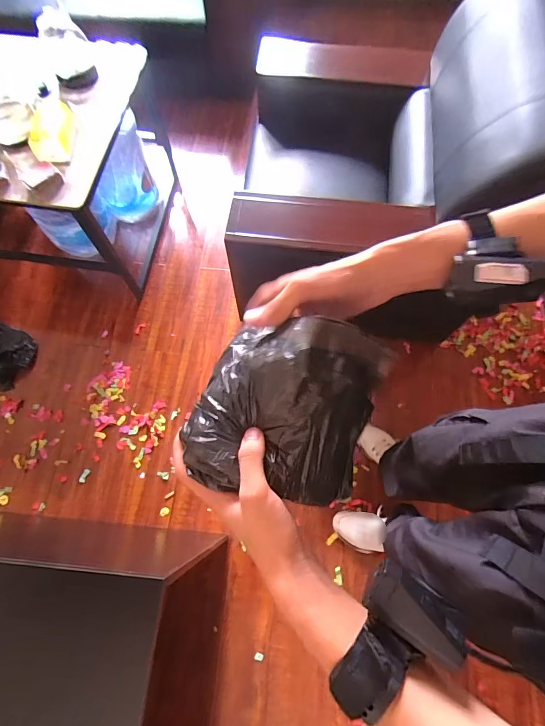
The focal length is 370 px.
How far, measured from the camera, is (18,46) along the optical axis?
123.4 centimetres

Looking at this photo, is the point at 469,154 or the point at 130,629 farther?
the point at 130,629

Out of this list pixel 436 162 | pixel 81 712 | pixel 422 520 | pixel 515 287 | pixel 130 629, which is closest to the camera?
pixel 515 287

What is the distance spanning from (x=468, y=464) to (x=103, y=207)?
1706 millimetres

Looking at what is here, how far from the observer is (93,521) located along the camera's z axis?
126.2 cm

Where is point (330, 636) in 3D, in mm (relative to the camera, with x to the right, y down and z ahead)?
(40, 189, 259)

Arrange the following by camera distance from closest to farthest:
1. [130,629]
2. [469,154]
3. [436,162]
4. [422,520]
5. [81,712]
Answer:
[422,520]
[469,154]
[436,162]
[81,712]
[130,629]

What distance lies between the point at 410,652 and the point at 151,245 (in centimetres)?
168.9

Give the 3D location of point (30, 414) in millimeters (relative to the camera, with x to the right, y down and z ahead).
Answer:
(-914, 195, 1416)

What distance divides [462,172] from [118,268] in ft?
3.72

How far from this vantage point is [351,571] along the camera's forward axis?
1.21 metres

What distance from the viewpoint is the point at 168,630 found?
112.3 cm

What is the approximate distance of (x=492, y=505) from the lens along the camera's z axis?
556mm

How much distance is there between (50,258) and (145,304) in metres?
0.37

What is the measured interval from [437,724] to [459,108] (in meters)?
1.25

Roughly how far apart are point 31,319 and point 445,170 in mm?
1603

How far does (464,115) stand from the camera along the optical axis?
989 mm

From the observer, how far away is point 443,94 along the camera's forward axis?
1.09m

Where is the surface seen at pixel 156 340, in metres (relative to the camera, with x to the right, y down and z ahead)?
(-0.467, -0.090, 1.508)

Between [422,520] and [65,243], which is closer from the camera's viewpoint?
[422,520]

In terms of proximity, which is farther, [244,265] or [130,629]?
[130,629]

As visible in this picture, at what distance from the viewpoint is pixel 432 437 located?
29.92 inches

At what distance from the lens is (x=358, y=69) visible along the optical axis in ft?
4.06
